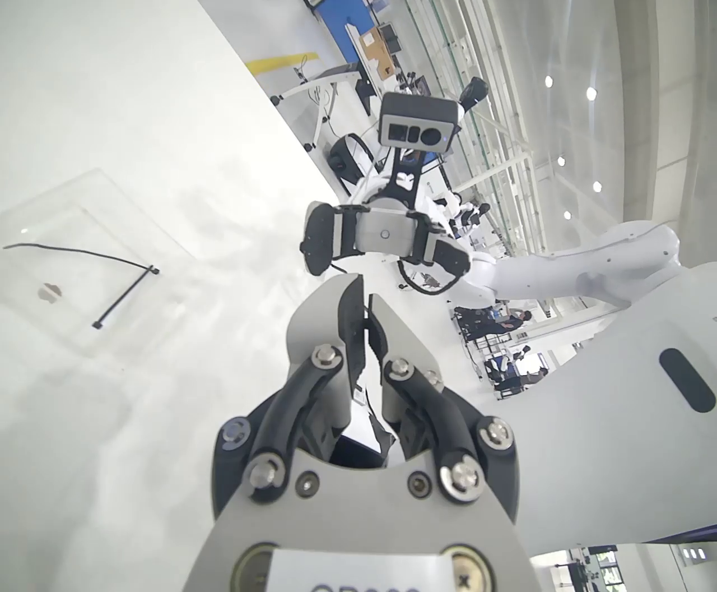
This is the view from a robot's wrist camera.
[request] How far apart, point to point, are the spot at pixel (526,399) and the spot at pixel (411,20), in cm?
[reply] 632.3 cm.
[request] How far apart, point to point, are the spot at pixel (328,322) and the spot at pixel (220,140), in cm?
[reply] 40.9 cm.
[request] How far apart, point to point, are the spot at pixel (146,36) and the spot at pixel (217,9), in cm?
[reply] 238.6 cm.
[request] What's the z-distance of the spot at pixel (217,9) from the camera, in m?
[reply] 1.749 m.
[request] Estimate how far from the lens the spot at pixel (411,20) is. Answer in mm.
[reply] 4334 mm.
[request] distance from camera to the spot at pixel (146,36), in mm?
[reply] 307 mm.
